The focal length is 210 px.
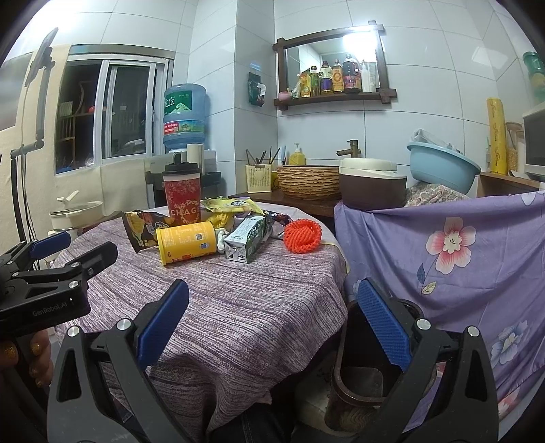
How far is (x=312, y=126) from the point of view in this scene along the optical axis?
1195 millimetres

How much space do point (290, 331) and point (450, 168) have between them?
743 mm

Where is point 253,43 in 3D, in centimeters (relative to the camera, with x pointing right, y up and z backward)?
(-12.8, 113.8, -98.6)

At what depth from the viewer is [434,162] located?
1.878 feet

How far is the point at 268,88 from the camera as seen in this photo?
119.0 centimetres

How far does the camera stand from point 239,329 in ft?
0.717

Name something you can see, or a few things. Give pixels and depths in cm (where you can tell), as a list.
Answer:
- dark bin (360,375): 49.6 cm
- purple flowered cloth (459,272)

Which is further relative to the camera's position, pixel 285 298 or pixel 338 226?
pixel 338 226

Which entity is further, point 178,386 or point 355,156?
point 355,156

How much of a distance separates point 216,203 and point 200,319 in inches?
11.36

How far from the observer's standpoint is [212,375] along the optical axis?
19.3 centimetres

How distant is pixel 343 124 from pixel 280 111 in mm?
449

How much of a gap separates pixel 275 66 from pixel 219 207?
1313mm

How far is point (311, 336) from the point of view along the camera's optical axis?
27.5 cm

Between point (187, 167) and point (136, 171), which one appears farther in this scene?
point (136, 171)

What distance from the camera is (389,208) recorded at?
0.658 m

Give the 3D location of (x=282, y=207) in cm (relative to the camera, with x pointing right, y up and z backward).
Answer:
(3.4, 4.7, -76.2)

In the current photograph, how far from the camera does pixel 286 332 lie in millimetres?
245
